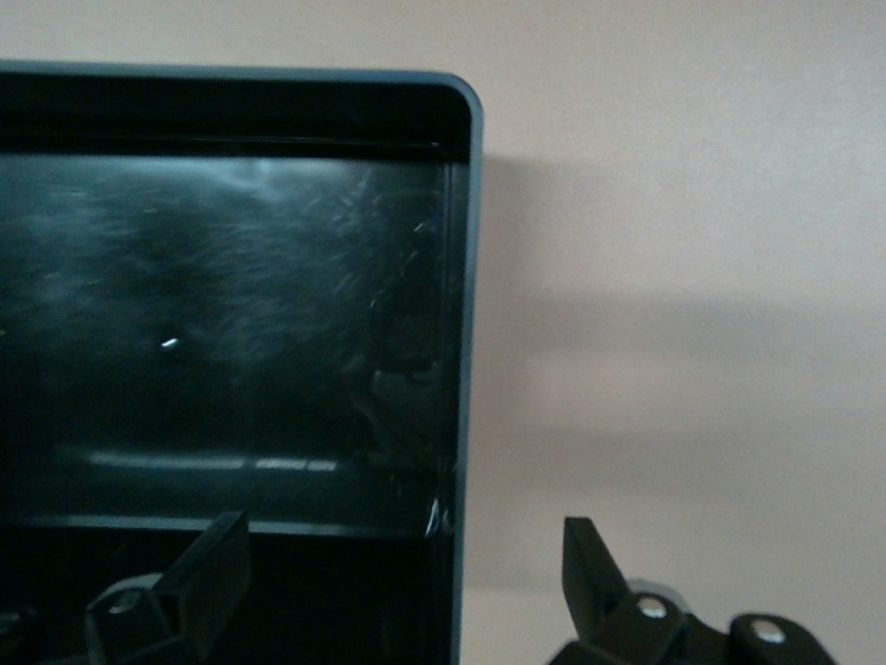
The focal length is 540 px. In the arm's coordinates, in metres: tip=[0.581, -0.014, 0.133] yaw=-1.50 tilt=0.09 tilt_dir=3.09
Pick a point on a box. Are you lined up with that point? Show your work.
Box: at (238, 248)
Going straight down, the gripper lands at: (426, 392)
Error right in the image ≈ -0.098 m
Error up in the image ≈ 0.081 m
Image right, in the arm's axes = (cos(yaw), sin(yaw)) = (cos(-1.50), sin(-1.50)) = (0.071, -0.997)
Image up, in the arm's axes = (-sin(yaw), cos(yaw)) = (0.997, 0.071)
Move = error right · image right + error up · image up = -0.098 · (0.071, -0.997) + 0.081 · (0.997, 0.071) = (0.074, 0.103) m
New position = tip + move = (0.581, -0.014) + (0.074, 0.103) = (0.655, 0.089) m
Distance to move = √(0.074² + 0.103²) = 0.127 m
Lined up (within 0.02 m)? 0.127 ≥ 0.02, so no
